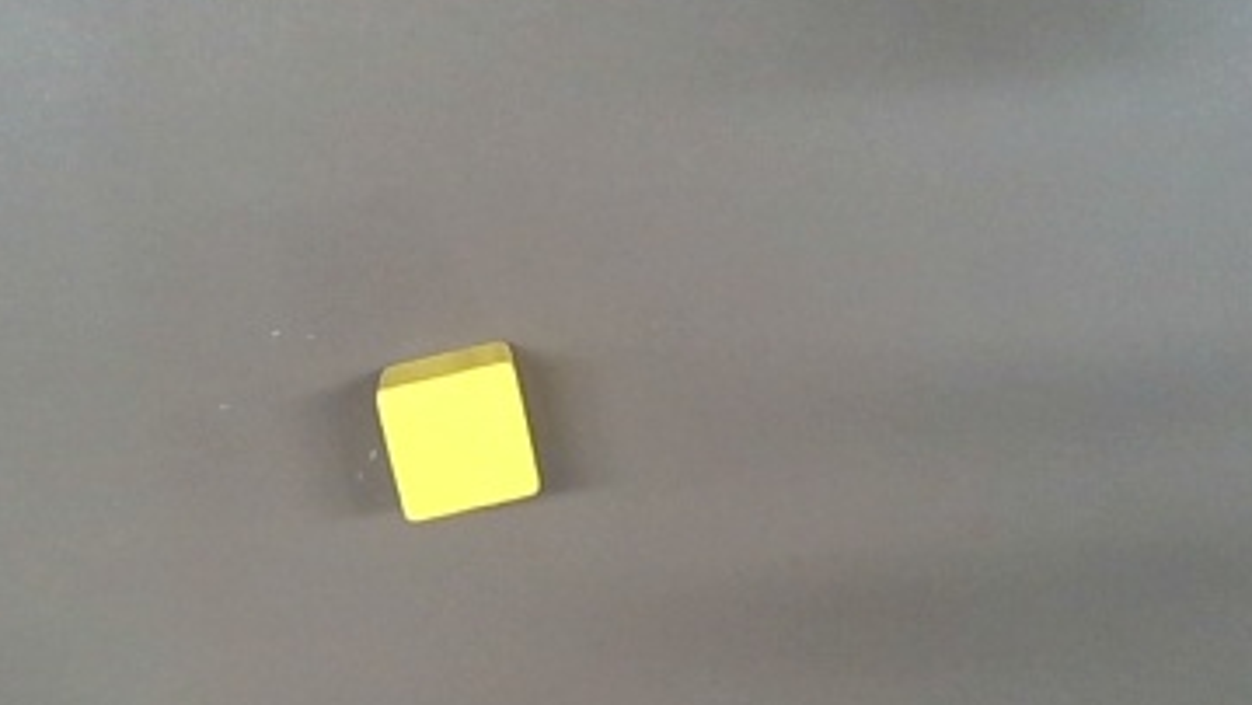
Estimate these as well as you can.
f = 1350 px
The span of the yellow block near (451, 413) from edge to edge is 4.9 centimetres.
